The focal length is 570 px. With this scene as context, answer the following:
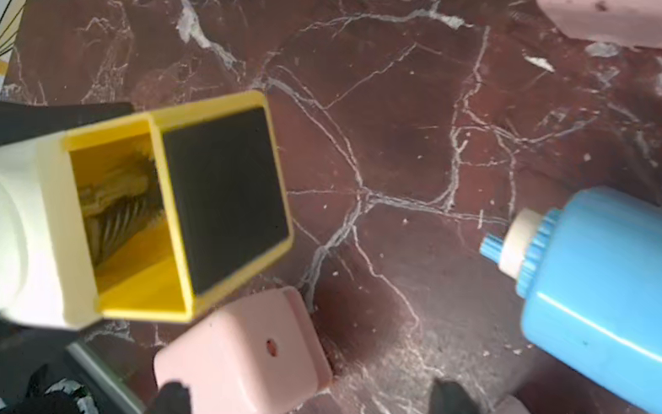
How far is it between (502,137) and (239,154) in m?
0.178

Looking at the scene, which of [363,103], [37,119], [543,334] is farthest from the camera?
[363,103]

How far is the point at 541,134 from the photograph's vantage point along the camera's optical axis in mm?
283

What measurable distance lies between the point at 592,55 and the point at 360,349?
0.628ft

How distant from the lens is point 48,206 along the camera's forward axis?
0.468 ft

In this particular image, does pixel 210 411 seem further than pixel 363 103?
No

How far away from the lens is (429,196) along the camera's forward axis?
31.4cm

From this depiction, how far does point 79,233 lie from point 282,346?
0.169 metres

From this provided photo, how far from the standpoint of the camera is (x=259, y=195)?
0.161 m

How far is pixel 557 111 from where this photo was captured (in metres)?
0.278

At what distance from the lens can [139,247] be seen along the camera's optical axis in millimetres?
178

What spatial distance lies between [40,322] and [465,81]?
227 mm

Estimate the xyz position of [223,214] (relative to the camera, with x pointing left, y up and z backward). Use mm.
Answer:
(28, -1, -148)

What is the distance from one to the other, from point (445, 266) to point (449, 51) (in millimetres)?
107

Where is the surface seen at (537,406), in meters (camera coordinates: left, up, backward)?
(-0.096, -0.084, -0.295)

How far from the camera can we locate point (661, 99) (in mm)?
256

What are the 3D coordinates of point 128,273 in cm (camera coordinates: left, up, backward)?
(5.8, -1.7, -16.7)

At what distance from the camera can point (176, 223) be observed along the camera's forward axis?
135mm

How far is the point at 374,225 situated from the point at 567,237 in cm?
14.1

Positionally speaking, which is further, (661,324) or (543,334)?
(543,334)

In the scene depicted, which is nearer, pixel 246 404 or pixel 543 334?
pixel 543 334

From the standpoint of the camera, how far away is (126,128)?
144 mm

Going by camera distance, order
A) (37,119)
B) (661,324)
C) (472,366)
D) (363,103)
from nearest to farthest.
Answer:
1. (37,119)
2. (661,324)
3. (472,366)
4. (363,103)
